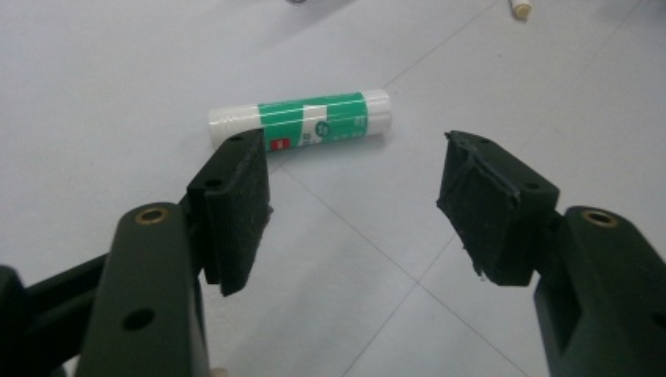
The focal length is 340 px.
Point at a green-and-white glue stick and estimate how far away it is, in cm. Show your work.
Location: (322, 120)
Edges: (210, 133), (390, 113)
Span in pixels = √((390 − 210)² + (133 − 113)²) = 181 px
True span ≈ 9.4 cm
Depth = focal length × true span / span in pixels = 340 × 9.4 / 181 = 17.7 cm
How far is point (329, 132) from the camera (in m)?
0.18
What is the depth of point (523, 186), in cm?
7.8
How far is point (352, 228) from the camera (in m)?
0.17
